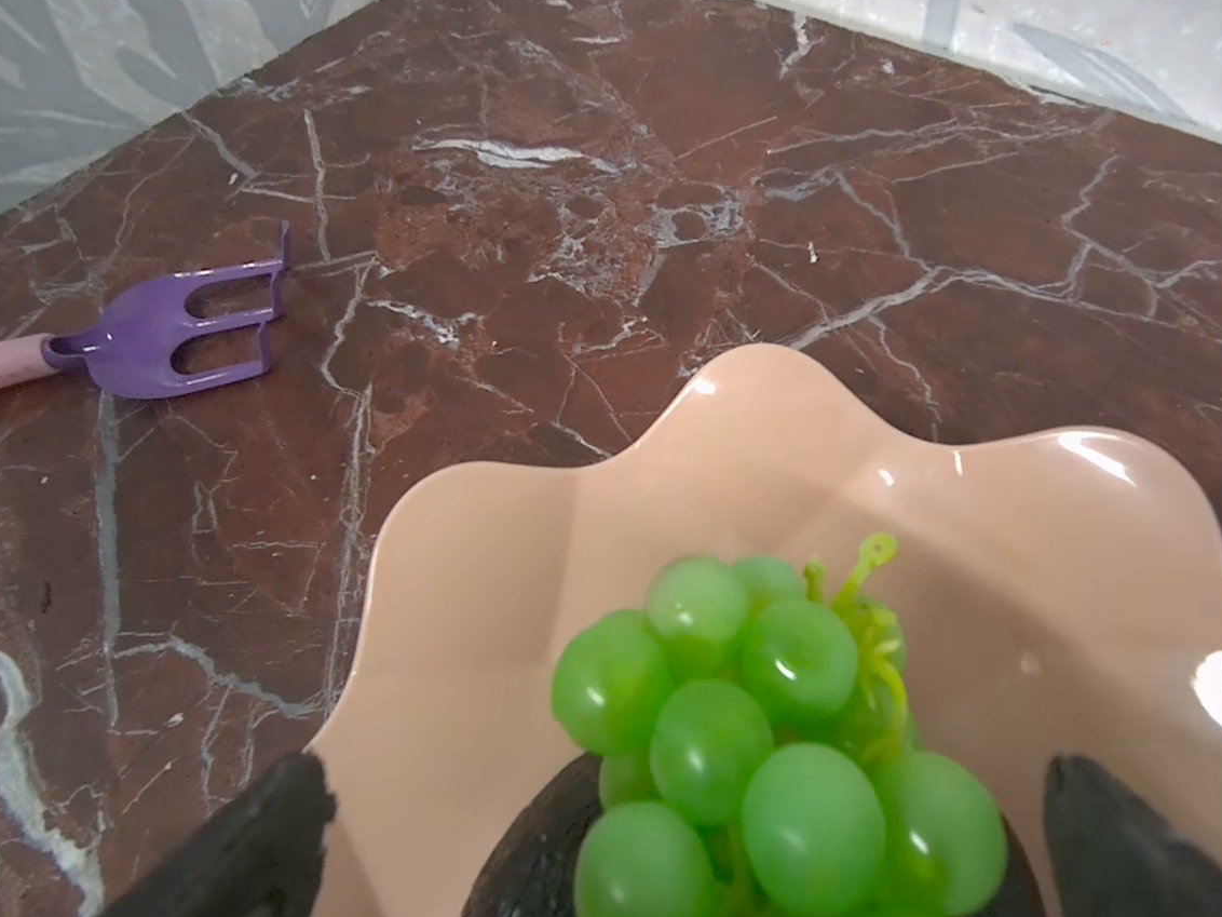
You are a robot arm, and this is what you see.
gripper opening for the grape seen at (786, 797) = 0.018 meters
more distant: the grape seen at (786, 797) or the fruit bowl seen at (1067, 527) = The fruit bowl
